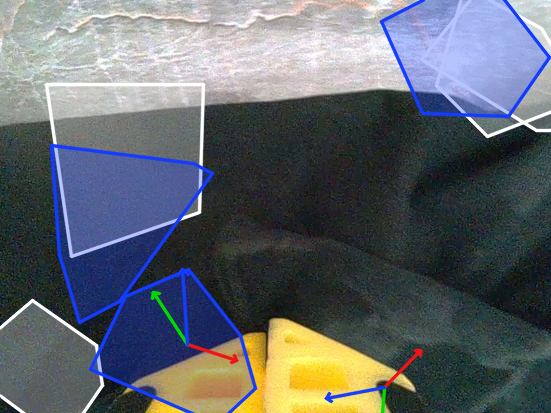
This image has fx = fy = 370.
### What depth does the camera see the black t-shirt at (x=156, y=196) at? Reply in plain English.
In this image, the depth of the black t-shirt at (x=156, y=196) is roughly 11.1 centimetres.

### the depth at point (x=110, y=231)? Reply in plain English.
The camera is separated from point (x=110, y=231) by 11.0 centimetres.

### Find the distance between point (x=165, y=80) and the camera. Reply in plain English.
In this image, the depth of point (x=165, y=80) is roughly 10.8 centimetres.

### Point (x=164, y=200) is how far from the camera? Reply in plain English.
Point (x=164, y=200) lies at roughly 11.1 centimetres from the camera.

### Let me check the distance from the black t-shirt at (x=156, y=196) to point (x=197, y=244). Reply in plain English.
Point (x=197, y=244) lies at a distance from the black t-shirt at (x=156, y=196) of about 1.9 centimetres.

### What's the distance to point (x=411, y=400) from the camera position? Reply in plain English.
From the lens, point (x=411, y=400) is about 6.1 centimetres away.

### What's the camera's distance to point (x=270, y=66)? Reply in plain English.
Point (x=270, y=66) has a depth from the camera of 11.3 centimetres.

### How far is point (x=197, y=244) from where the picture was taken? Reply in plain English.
Point (x=197, y=244) appears at a camera distance of 11.3 centimetres.

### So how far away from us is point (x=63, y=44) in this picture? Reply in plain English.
The estimated depth of point (x=63, y=44) from the camera is 10.1 centimetres.

